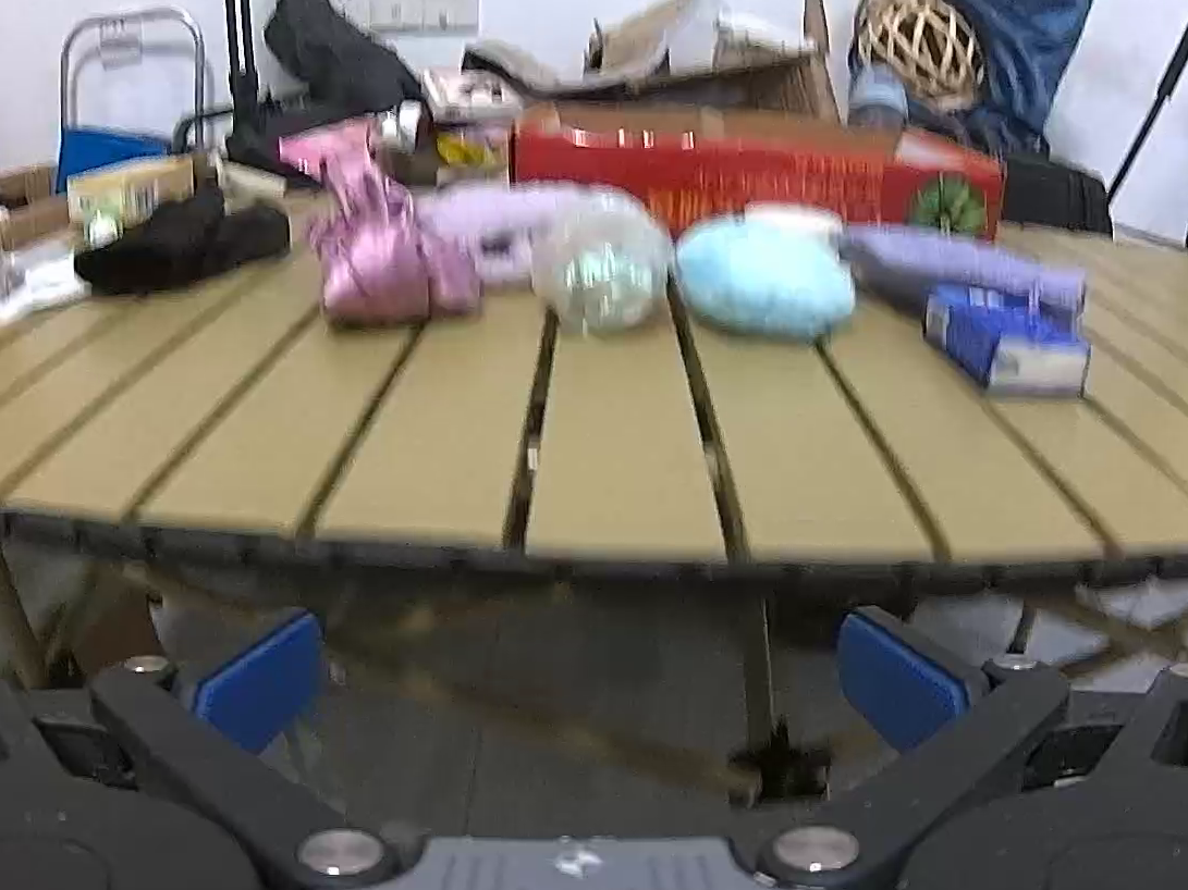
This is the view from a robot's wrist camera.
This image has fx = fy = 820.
Going by the picture, should the black cloth at column 185, row 244 be shifted left or right to make it more off-centre?
left
If the pink satin pouch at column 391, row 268 and the blue plush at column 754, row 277 were packed into a tray keeping their left-to-right order from the photo, which end would the blue plush go in, left or right?
right
Suppose the blue plush is pushed on its right side, camera view. Does it slide toward the pink satin pouch?
yes
